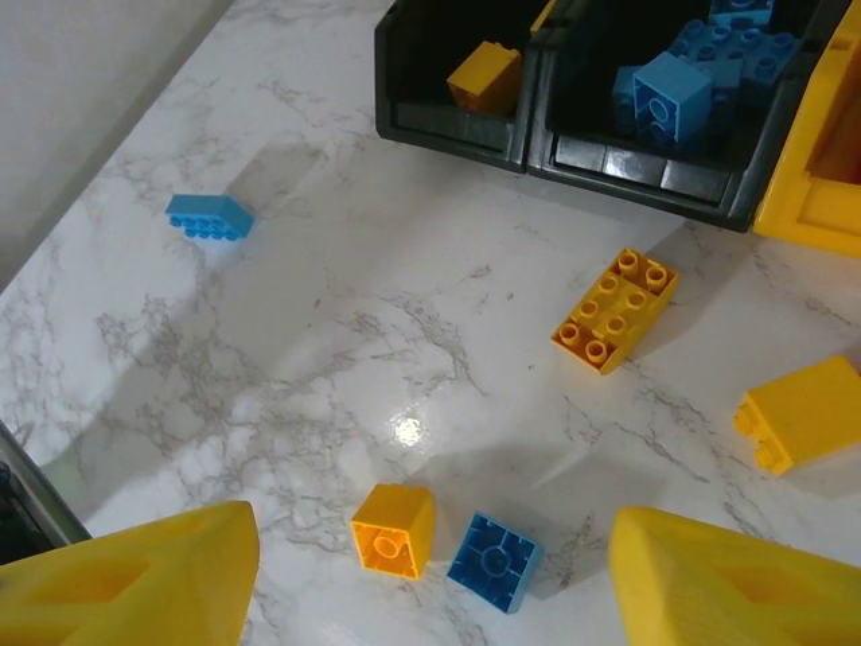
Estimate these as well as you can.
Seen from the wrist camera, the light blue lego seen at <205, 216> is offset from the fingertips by 0.175 m to the left.
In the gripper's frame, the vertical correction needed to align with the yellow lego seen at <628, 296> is 0.022 m down.
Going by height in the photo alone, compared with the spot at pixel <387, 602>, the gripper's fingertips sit higher.
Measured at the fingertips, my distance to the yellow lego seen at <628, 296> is 0.198 m.
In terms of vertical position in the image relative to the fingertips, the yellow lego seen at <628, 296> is further up.
